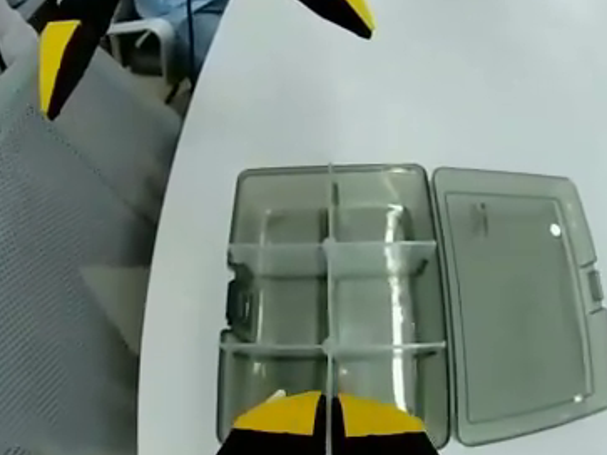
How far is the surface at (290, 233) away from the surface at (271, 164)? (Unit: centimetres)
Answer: It comes to 6.2 centimetres.
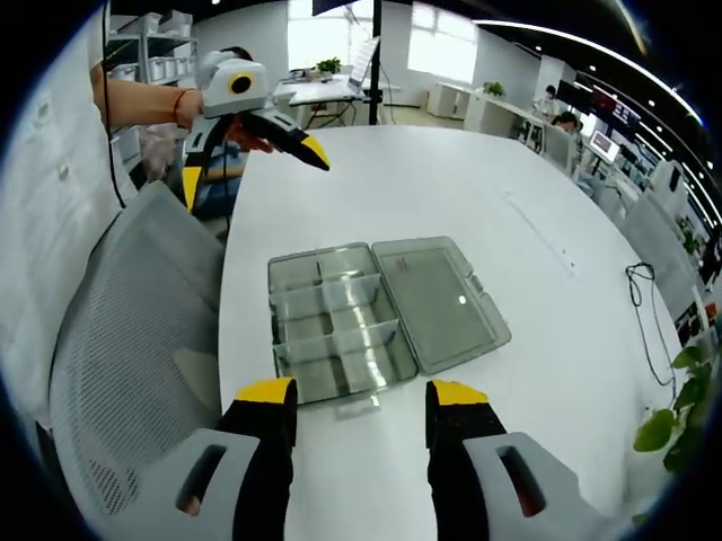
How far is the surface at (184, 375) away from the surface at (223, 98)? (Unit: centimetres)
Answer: It comes to 29.7 centimetres.
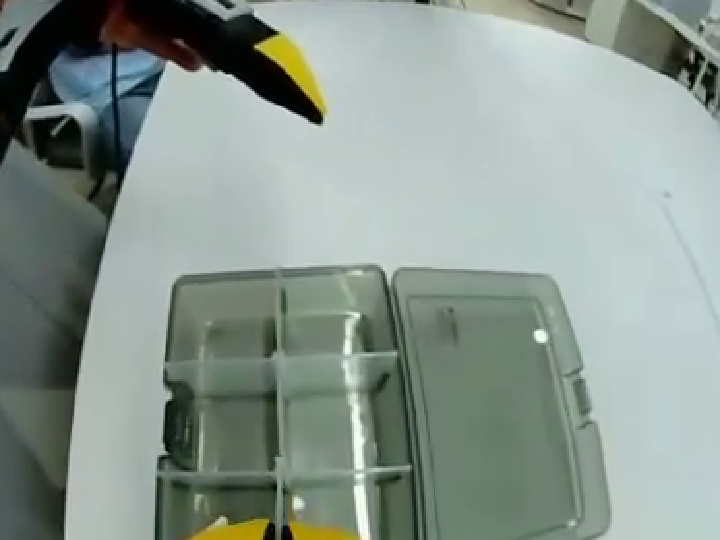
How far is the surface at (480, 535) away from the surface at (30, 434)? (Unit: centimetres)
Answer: It comes to 27.6 centimetres.
